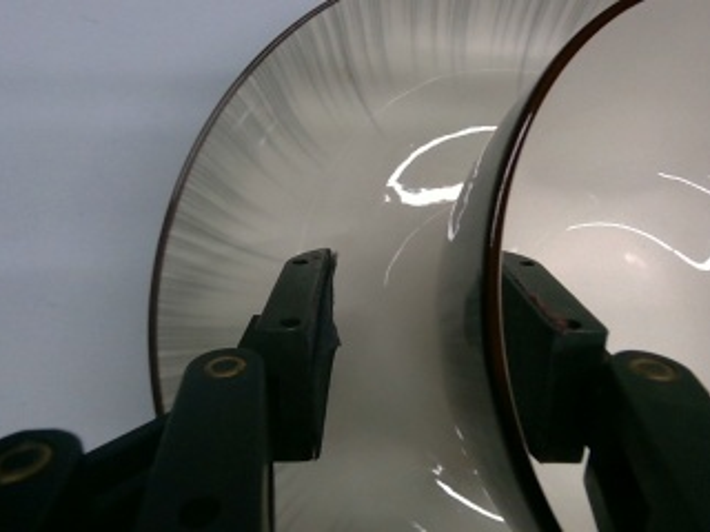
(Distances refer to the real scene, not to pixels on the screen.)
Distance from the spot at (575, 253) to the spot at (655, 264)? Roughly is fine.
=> 0.03 meters
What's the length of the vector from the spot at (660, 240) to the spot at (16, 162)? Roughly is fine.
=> 0.18 meters
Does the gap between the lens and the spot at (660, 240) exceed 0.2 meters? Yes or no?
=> no
